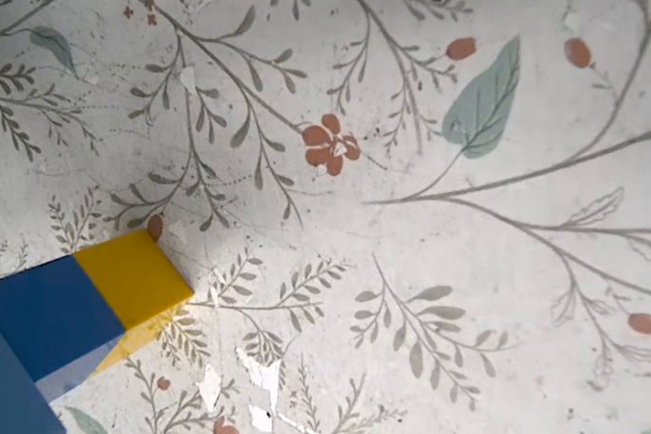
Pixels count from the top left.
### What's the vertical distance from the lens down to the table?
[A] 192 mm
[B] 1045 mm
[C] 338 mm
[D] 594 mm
[A]

